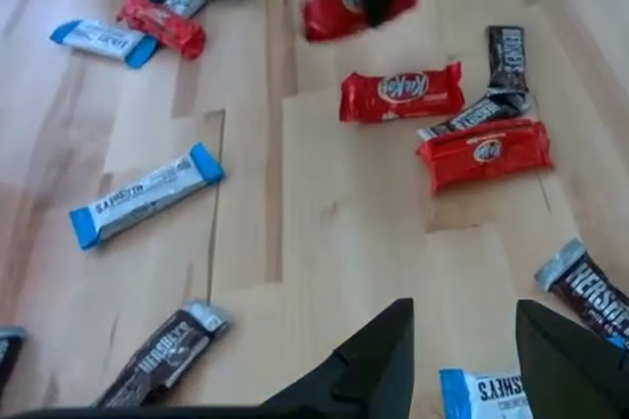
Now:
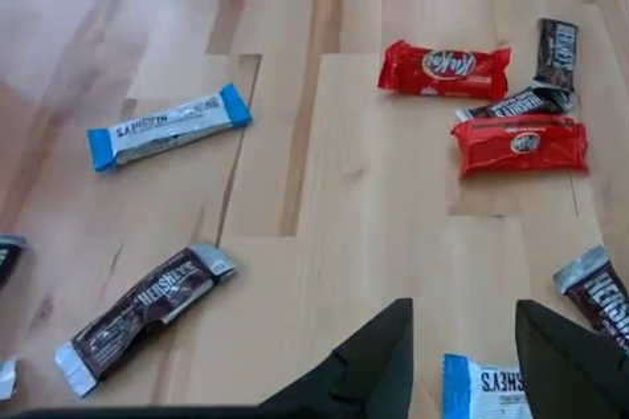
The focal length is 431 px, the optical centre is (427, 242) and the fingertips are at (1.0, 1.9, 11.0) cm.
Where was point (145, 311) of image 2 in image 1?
[147, 378]
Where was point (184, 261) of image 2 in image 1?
[178, 323]
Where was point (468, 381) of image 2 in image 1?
[466, 393]
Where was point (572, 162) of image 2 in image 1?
[537, 161]
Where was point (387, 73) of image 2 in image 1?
[346, 106]
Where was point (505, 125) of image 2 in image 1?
[465, 137]
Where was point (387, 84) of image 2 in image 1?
[347, 116]
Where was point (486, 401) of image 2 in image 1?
[486, 409]
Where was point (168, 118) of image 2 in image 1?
[144, 186]
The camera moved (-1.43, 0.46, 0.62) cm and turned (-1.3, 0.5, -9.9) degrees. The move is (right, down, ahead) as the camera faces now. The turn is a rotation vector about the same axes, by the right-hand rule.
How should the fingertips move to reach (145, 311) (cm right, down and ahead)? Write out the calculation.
Same point in image 1: (147, 378)
Lens distortion: small
Corrected for the turn = (147, 378) rotated by (1.3, -0.5, 9.9) degrees = (125, 318)
Disparity in x = 125 - 145 = -20 px
Pixels from centre = 125 - 427 = -302 px
Depth = (focal length · move right - pixels from centre · move ahead) / disparity = (431 · (-1.43) - (-302) · 0.62) / (-20) = (-616.33 - (-187.24)) / (-20) = -429.09 / (-20) = 21.5 cm
Right of the camera ≈ -14.3 cm
Down from the camera ≈ 3.5 cm
Offset = (right, down, depth) - fingertips = (-14.3, 3.5, 21.5) - (1.0, 1.9, 11.0) = (-15.3, 1.6, 10.5) cm
Between the fingers? no
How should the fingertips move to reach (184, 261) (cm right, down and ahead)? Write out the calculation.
Same point in image 1: (178, 323)
Lens distortion: small
Corrected for the turn = (178, 323) rotated by (1.3, -0.5, 9.9) degrees = (164, 269)
Disparity in x = 164 - 184 = -20 px
Pixels from centre = 164 - 427 = -263 px
Depth = (focal length · move right - pixels from centre · move ahead) / disparity = (431 · (-1.43) - (-263) · 0.62) / (-20) = (-616.33 - (-163.06)) / (-20) = -453.27 / (-20) = 22.7 cm
Right of the camera ≈ -13.0 cm
Down from the camera ≈ 1.0 cm
Offset = (right, down, depth) - fingertips = (-13.0, 1.0, 22.7) - (1.0, 1.9, 11.0) = (-14.0, -0.9, 11.7) cm
Between the fingers? no
